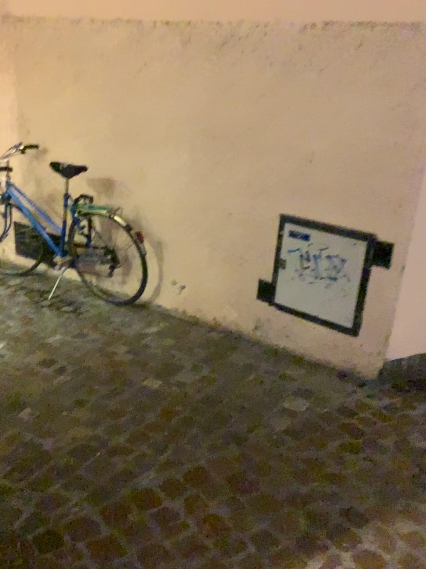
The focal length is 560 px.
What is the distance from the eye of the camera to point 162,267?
365 cm

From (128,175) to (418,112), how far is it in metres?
1.90

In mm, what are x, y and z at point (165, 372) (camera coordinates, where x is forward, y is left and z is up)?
(2825, 241, -442)

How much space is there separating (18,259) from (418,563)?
12.3 feet

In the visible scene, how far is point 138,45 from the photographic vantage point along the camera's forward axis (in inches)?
131

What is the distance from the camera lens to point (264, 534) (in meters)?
1.79

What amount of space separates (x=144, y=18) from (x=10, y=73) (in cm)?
147

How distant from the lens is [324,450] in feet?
7.36

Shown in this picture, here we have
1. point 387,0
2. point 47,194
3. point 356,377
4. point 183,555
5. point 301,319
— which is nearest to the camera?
point 183,555

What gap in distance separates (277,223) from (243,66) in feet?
2.79

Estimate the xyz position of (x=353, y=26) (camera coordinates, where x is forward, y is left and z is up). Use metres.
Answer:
(2.52, -0.64, 1.18)

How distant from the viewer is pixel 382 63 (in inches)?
97.6

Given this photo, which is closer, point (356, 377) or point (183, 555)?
point (183, 555)

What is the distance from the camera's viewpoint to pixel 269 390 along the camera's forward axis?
8.80ft

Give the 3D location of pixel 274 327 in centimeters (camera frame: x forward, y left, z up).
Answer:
(317, -35, -24)

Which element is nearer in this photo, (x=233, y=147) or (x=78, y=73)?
(x=233, y=147)

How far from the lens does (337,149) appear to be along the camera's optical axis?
2.70m

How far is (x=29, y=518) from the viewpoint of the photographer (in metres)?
1.78

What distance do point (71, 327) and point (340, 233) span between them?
5.45ft

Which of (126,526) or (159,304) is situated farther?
(159,304)

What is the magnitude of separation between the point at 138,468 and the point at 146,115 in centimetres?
221

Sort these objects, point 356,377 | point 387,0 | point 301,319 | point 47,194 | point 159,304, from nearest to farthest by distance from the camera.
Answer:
1. point 387,0
2. point 356,377
3. point 301,319
4. point 159,304
5. point 47,194

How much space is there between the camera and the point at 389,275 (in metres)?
2.68
